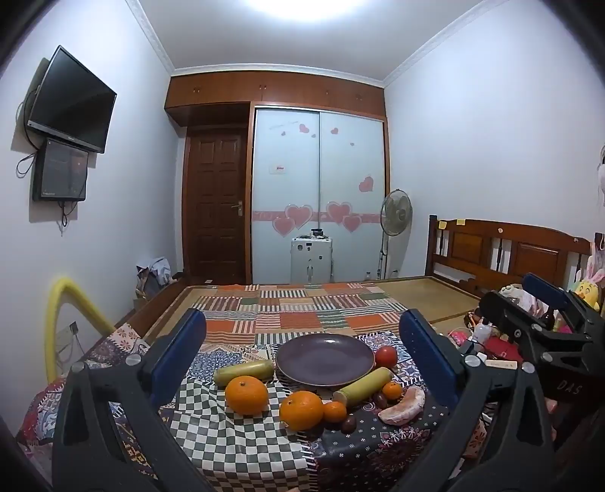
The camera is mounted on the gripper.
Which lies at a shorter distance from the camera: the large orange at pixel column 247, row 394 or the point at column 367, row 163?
large orange at pixel column 247, row 394
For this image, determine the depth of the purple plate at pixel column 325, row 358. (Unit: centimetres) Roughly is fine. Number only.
44
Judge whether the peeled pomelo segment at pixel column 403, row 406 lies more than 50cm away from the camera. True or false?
false
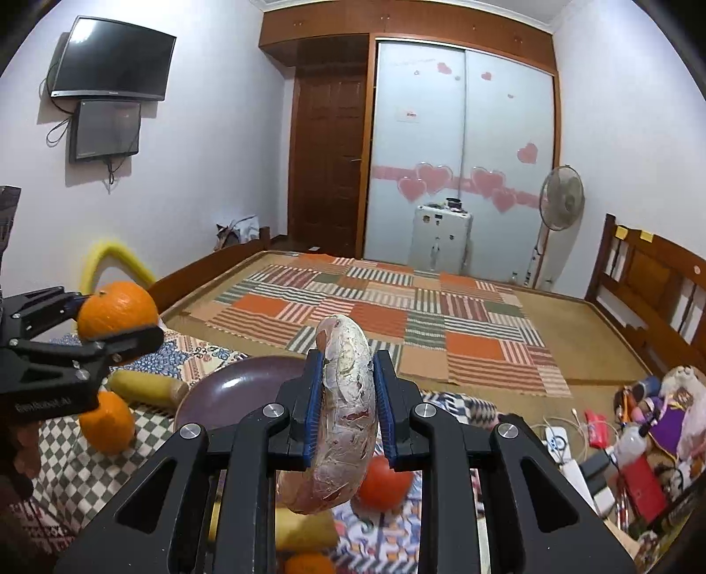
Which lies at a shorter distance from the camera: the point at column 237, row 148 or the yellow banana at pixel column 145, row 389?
yellow banana at pixel column 145, row 389
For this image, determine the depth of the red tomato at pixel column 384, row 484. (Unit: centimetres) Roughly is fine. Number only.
16
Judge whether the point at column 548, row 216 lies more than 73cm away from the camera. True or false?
true
